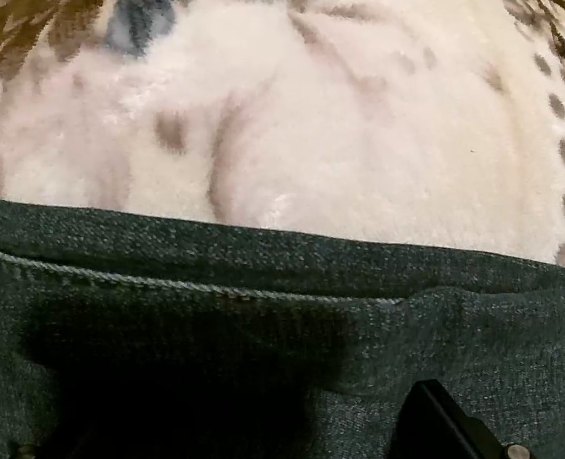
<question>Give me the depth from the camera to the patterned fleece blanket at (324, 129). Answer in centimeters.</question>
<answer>9.6 cm</answer>
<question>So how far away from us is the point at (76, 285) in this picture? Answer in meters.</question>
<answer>0.081 m</answer>
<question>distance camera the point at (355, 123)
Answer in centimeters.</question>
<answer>9.7 cm</answer>
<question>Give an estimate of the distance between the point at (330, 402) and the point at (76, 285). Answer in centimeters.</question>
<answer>8.2 cm</answer>
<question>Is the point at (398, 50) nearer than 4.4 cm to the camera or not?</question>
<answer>no</answer>
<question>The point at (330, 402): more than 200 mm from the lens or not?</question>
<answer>no</answer>
